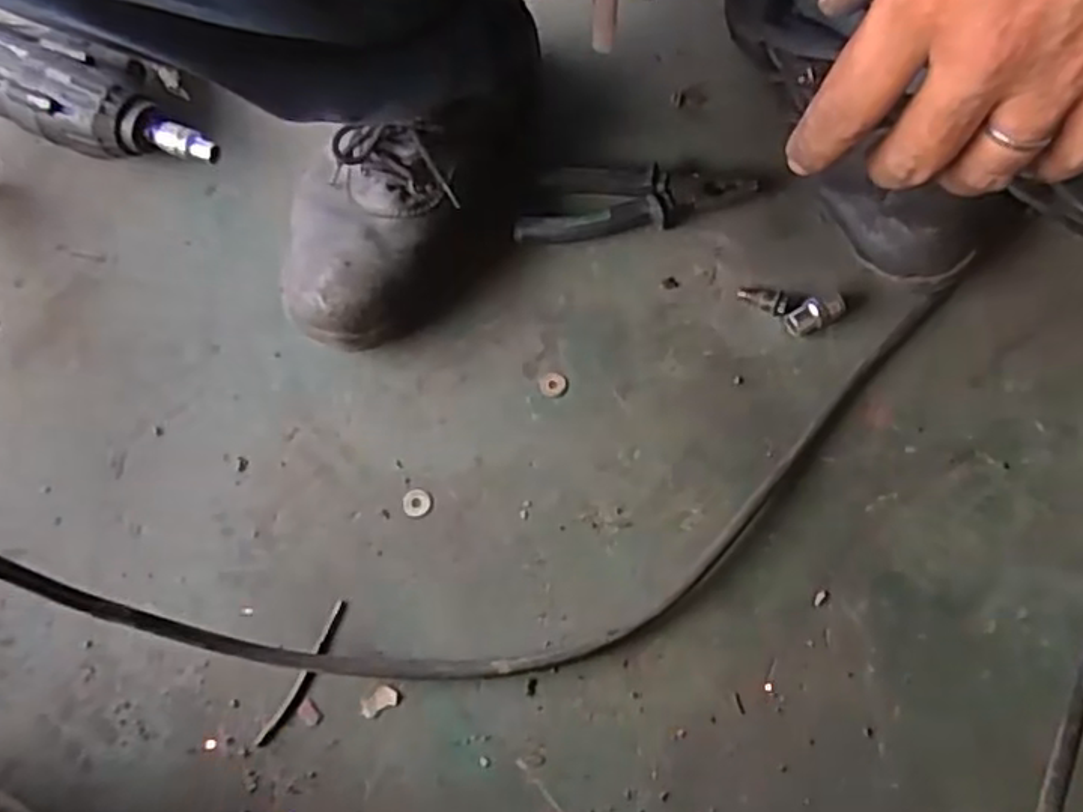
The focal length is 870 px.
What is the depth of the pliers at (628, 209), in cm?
63.6
